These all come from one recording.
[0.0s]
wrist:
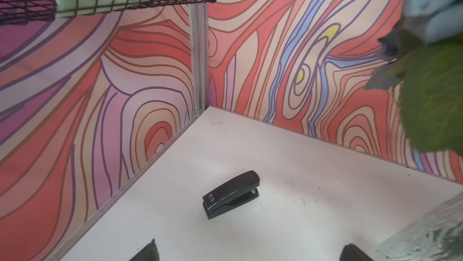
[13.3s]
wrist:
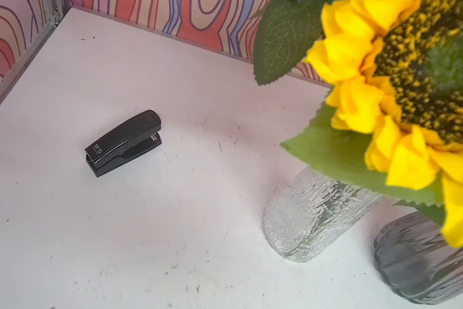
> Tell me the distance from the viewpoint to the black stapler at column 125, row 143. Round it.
That's 0.38 m.
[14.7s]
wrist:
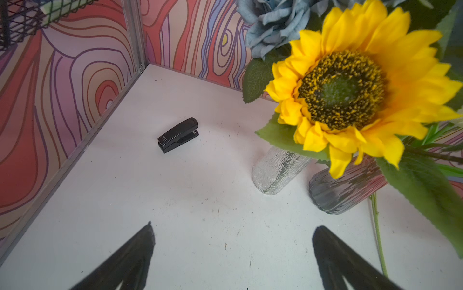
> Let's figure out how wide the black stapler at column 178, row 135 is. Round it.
Just about 0.05 m.
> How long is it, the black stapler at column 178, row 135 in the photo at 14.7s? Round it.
Estimated 0.10 m.
